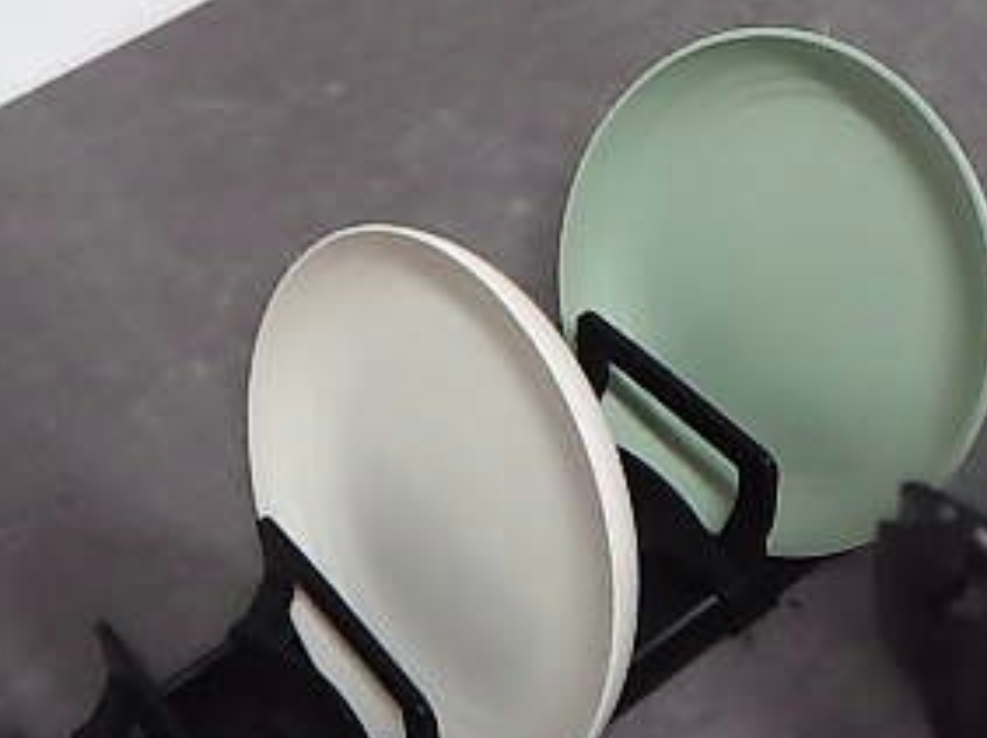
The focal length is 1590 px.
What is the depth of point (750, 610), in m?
0.618
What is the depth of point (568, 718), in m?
0.509
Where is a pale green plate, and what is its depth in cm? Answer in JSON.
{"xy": [775, 218], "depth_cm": 62.6}
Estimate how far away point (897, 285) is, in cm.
58.7
